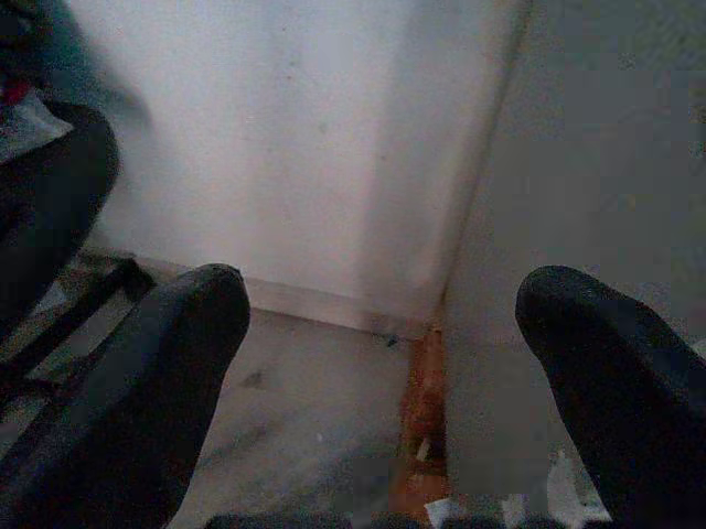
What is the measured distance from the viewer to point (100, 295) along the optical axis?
0.85 metres

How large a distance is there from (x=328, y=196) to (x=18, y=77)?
391 millimetres

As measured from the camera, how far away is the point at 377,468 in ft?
2.46

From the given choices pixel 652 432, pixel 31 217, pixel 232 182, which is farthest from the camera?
pixel 232 182

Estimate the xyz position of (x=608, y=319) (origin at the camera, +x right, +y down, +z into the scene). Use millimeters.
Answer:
(42, 9, 75)

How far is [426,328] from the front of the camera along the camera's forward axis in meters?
0.87

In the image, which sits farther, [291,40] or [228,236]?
[228,236]

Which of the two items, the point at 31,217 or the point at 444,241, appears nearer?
the point at 31,217

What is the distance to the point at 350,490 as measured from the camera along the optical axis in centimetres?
72.3

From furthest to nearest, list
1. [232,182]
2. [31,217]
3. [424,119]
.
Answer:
[232,182]
[424,119]
[31,217]

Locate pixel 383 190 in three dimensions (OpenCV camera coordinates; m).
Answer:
(0.040, -0.108, 0.649)

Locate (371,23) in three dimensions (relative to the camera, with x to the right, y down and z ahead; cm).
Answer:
(1.7, -26.0, 48.1)

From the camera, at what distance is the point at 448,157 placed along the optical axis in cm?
58.7

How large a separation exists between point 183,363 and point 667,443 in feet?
0.23

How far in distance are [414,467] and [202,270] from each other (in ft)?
1.94

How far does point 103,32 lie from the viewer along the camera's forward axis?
1.800 feet

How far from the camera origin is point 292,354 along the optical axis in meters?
0.88

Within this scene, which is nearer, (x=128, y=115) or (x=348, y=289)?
(x=128, y=115)

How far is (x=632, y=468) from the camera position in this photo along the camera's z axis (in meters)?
0.07

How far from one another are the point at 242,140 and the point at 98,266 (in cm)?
50.9

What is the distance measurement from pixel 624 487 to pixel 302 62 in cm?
54.6

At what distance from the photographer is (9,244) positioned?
42.4cm

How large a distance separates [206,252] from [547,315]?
0.81m
